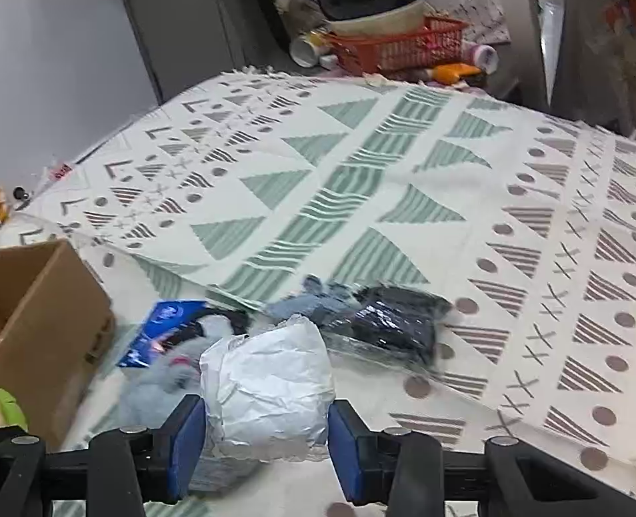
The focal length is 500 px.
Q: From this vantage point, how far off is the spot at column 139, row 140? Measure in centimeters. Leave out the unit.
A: 66.6
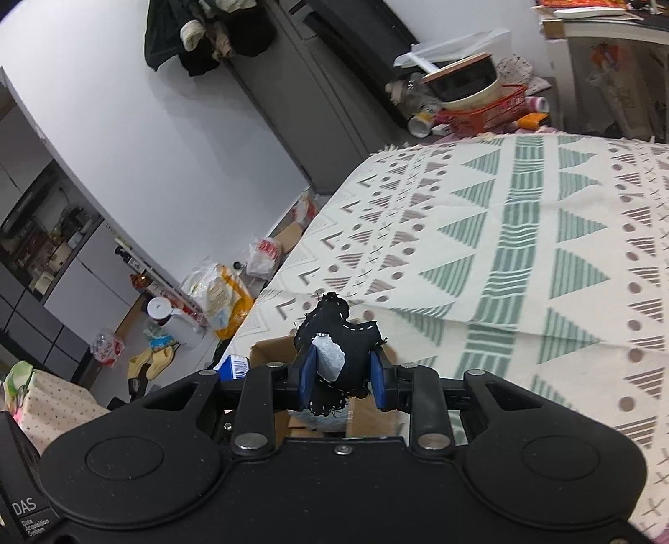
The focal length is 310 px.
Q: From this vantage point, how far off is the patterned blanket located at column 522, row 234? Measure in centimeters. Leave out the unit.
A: 36.1
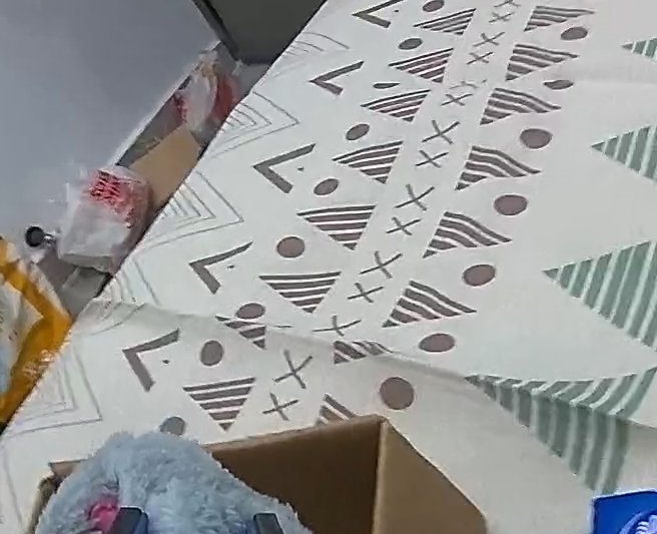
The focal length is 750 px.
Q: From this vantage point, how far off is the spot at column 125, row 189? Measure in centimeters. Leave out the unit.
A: 135.6
